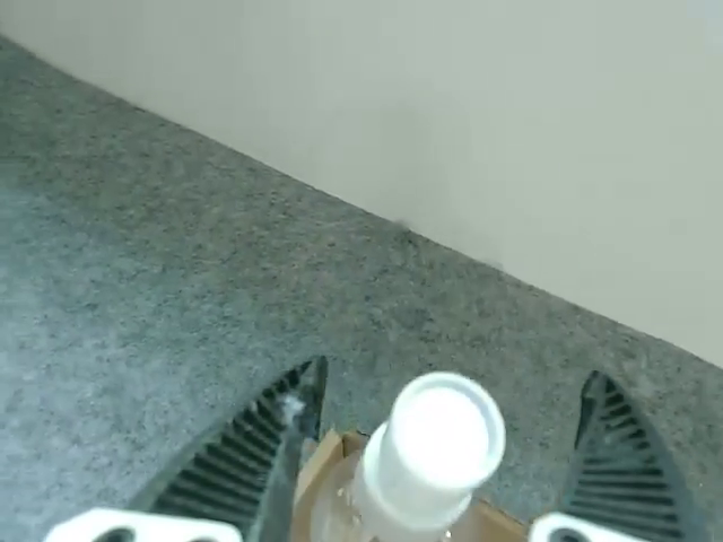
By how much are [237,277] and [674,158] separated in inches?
8.98

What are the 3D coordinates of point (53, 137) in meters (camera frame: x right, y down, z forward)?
(-0.233, -0.098, 0.371)

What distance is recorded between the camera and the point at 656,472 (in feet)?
0.279

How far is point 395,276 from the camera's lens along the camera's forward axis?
0.303 m

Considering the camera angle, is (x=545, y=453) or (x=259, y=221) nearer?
(x=545, y=453)

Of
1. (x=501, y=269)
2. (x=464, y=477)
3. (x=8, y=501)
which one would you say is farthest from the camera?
(x=501, y=269)

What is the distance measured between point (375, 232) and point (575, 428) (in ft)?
0.533

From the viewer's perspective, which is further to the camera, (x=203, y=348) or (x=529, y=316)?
(x=529, y=316)

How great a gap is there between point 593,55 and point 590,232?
89mm

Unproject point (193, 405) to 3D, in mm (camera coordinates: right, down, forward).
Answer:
(-83, 62, 235)

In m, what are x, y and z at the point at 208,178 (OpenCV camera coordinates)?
(-0.114, -0.064, 0.351)

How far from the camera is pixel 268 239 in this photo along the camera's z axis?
1.031ft

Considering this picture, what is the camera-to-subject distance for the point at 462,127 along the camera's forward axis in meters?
0.274

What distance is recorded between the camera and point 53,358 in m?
0.246

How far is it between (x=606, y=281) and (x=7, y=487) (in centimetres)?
29.8

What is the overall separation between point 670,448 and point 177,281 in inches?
10.42

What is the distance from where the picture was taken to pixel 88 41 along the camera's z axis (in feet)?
1.312

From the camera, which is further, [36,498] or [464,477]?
[36,498]

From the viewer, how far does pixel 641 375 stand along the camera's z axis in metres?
0.267

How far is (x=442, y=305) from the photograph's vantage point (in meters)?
0.290

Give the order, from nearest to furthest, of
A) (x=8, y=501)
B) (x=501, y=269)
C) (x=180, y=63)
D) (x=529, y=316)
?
(x=8, y=501) < (x=529, y=316) < (x=501, y=269) < (x=180, y=63)

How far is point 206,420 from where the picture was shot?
230 millimetres

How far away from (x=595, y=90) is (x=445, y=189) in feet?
0.323
